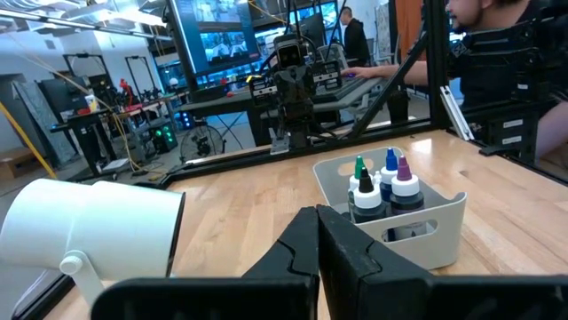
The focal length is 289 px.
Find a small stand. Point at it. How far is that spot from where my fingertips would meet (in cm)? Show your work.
Where the fingertips would meet: at (313, 213), depth ≈ 11.0 cm
Small stand: at (85, 277), depth ≈ 27.1 cm
Ahead = object depth - fingertip depth = 27.1 - 11.0 = 16.1 cm
Right of the fingertips ≈ -20.1 cm
Down from the fingertips ≈ 9.0 cm
Distance = √(ahead² + right² + down²) = √(16.1² + (-20.1)² + 9.0²) = 27.3 cm
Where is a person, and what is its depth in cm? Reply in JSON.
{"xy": [484, 96], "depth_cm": 79.6}
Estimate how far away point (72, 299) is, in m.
0.395
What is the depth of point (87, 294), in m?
0.278
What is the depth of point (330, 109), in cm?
97.8
